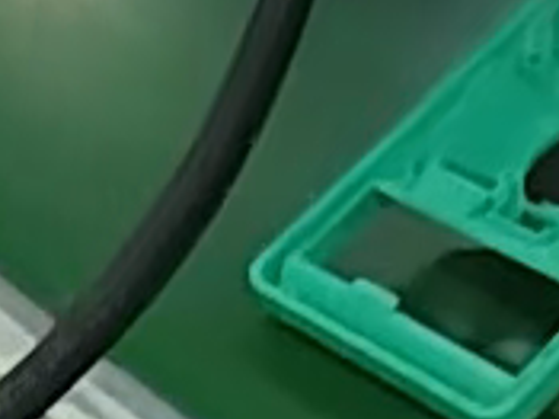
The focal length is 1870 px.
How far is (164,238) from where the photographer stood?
0.600ft

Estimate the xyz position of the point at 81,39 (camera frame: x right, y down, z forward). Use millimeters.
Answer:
(-73, -62, 692)

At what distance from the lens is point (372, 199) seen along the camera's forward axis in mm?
439

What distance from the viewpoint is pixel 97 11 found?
0.68 metres

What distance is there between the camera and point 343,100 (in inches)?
24.29

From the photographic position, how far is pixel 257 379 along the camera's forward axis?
0.42 m

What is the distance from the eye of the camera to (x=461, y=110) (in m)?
0.45

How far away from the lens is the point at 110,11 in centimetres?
67.6

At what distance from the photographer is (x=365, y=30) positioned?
0.63 metres

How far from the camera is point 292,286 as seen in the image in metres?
0.43

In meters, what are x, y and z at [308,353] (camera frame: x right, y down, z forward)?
(0.006, 0.032, 0.422)

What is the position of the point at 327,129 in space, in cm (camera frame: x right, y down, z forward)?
(1.6, -2.6, 61.0)
